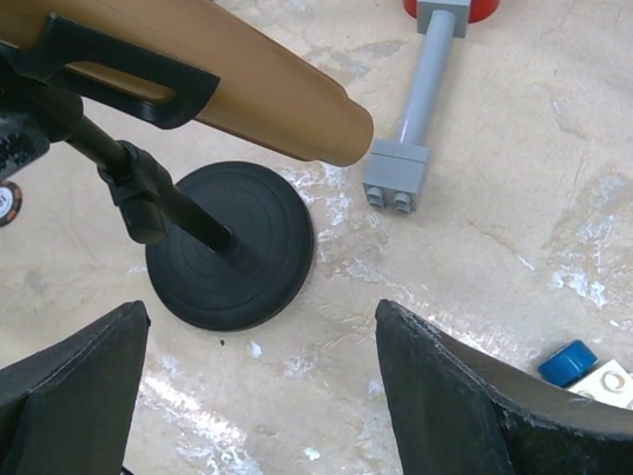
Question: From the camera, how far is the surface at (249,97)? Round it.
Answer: roughly 15 cm

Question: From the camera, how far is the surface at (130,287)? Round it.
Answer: roughly 35 cm

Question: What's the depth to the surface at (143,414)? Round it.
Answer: roughly 32 cm

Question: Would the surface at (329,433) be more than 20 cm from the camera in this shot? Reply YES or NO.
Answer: YES

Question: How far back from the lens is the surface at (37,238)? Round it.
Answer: roughly 38 cm

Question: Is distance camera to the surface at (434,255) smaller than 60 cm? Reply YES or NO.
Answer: YES

